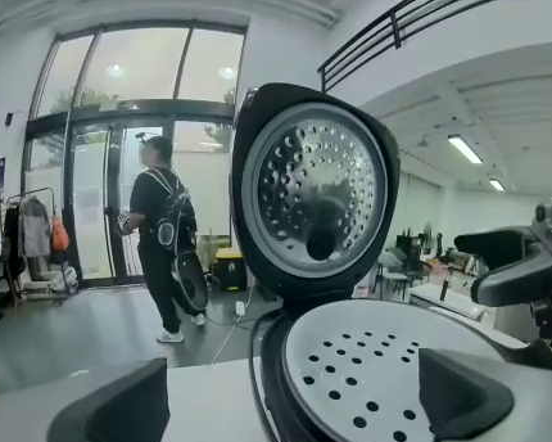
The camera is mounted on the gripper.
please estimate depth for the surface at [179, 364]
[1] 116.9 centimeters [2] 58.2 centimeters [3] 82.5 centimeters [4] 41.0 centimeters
1
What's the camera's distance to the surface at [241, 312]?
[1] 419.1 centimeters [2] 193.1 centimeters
2
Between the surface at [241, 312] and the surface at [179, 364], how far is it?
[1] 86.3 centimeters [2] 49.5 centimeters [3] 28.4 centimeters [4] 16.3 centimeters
1
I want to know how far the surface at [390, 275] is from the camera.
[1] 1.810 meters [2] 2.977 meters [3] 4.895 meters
2
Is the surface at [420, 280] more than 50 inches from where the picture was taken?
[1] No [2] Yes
2
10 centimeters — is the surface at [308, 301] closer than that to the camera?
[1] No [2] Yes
1
